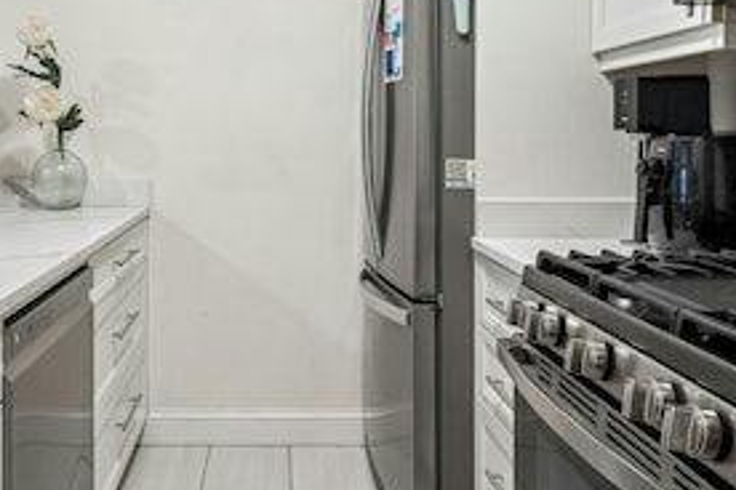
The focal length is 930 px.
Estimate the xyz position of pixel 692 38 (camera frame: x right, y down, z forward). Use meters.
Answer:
(0.66, -0.44, 2.02)

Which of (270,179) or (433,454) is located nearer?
(433,454)

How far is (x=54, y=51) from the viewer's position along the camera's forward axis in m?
3.35

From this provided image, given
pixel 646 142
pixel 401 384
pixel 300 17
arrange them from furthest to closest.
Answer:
1. pixel 300 17
2. pixel 401 384
3. pixel 646 142

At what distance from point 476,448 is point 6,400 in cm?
143

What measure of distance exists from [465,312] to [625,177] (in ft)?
1.89

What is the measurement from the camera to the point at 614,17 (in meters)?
2.41

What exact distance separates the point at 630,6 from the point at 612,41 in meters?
0.13

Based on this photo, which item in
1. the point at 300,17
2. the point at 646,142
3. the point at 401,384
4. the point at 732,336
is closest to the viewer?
the point at 732,336

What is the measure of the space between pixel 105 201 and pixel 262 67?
2.60 feet

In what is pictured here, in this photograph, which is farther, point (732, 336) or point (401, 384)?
point (401, 384)

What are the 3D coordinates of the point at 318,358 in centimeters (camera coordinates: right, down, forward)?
(-20, 43, 366)

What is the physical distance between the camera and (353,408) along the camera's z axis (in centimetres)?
370

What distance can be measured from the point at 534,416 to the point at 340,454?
1996mm

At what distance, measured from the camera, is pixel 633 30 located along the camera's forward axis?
2286 millimetres

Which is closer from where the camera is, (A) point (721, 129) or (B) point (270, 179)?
(A) point (721, 129)

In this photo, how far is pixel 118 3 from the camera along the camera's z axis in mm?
3409

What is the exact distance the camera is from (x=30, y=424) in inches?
66.9

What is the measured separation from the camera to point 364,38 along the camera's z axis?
3.37 m

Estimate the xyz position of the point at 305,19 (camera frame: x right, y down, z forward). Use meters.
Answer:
(-0.24, -0.87, 3.50)

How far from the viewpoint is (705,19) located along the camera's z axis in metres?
1.92

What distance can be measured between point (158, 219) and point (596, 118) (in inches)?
66.7

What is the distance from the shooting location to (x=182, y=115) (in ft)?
11.4
